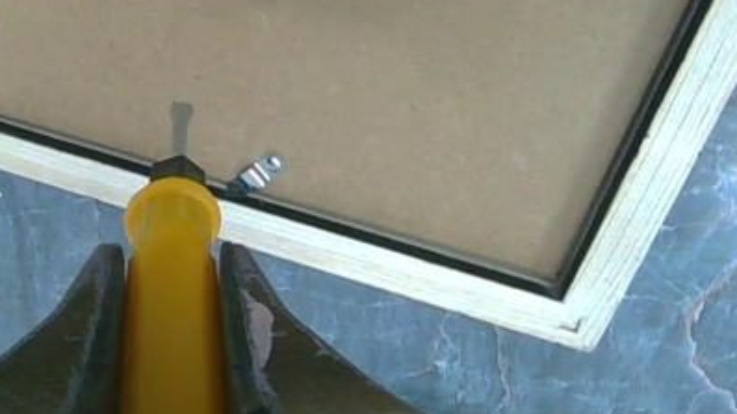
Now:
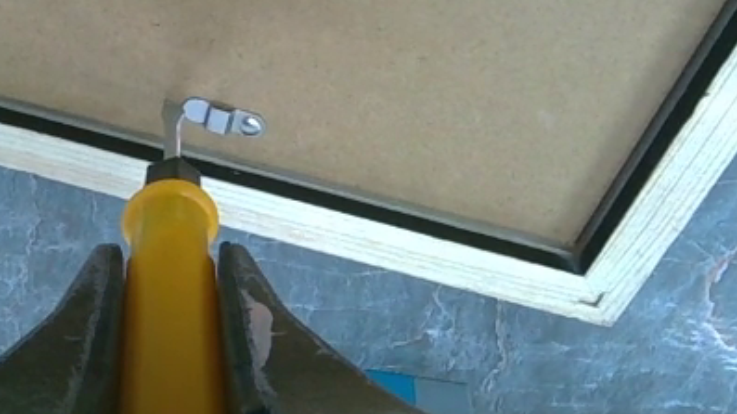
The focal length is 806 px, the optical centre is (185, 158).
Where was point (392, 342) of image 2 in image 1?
[405, 373]
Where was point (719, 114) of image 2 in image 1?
[660, 153]
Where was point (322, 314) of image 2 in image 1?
[340, 343]
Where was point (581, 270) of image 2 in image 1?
[560, 297]
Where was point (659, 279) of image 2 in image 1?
[642, 316]
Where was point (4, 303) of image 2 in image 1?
hidden
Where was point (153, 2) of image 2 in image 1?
[195, 59]
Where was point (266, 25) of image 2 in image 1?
[284, 77]
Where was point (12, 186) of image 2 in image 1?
[78, 216]
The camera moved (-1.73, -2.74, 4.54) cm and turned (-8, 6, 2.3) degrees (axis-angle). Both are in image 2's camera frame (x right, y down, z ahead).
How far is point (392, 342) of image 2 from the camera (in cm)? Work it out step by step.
Same point in image 1: (405, 373)
Lens distortion: small
Without the rotation = (405, 373) rotated by (8, -6, -2.3) degrees = (318, 246)
Disparity in y = 246 - 342 = -96 px
Pixels from centre = 246 - 158 = 88 px
Depth = (focal length · move down - pixels from centre · move ahead) / disparity = (806 · (-2.74) - 88 · 4.54) / (-96) = (-2208.44 - 399.52) / (-96) = -2607.96 / (-96) = 27.2 cm
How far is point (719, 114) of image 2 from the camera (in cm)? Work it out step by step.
Same point in image 1: (660, 153)
Lens distortion: small
Without the rotation = (660, 153) rotated by (8, -6, -2.3) degrees = (555, 26)
Disparity in x = 555 - 719 = -164 px
Pixels from centre = 555 - 185 = 370 px
Depth = (focal length · move right - pixels from centre · move ahead) / disparity = (806 · (-1.73) - 370 · 4.54) / (-164) = (-1394.38 - 1679.8) / (-164) = -3074.18 / (-164) = 18.7 cm
